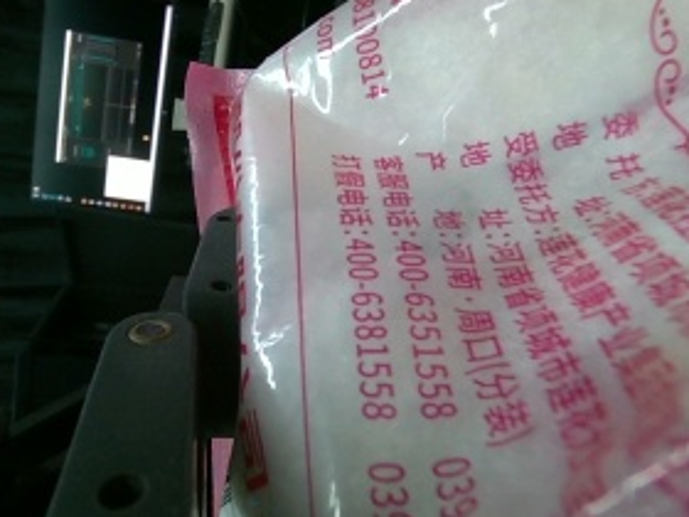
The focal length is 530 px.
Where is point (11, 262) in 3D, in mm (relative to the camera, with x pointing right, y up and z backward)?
(-1514, -17, -2265)

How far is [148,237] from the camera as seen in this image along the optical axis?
78.73 inches

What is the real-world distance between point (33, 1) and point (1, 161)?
69.2 centimetres

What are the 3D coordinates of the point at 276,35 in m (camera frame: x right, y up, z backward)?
(-0.174, 0.565, -1.328)

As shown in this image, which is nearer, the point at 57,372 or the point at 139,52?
the point at 57,372

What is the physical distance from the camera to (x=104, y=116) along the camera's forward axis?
1.845 meters

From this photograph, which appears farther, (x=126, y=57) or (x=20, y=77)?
(x=20, y=77)

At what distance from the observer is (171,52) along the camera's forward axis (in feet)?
6.134

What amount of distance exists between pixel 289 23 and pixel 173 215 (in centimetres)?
93.1

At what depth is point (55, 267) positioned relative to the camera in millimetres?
2312

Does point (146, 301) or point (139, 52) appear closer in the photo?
point (139, 52)

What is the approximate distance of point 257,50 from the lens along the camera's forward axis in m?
1.365

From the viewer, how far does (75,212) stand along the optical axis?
1.913m

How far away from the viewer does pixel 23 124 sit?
7.115 feet

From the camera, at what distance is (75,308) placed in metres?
2.069

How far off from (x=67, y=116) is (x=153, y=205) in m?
0.438

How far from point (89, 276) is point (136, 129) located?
63.3cm
